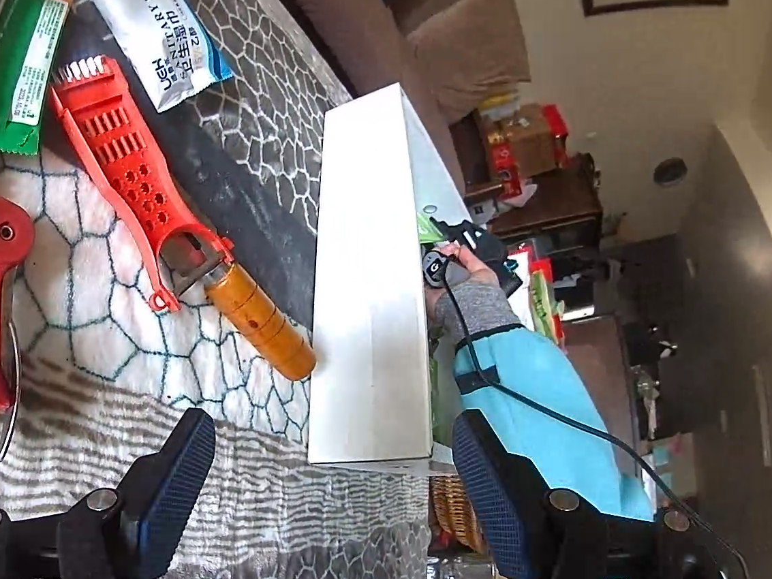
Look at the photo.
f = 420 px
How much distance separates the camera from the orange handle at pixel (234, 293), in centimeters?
24.6
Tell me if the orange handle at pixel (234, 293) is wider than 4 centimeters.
No.
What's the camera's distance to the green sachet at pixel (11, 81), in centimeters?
13.2
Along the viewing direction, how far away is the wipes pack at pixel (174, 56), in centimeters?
22.5
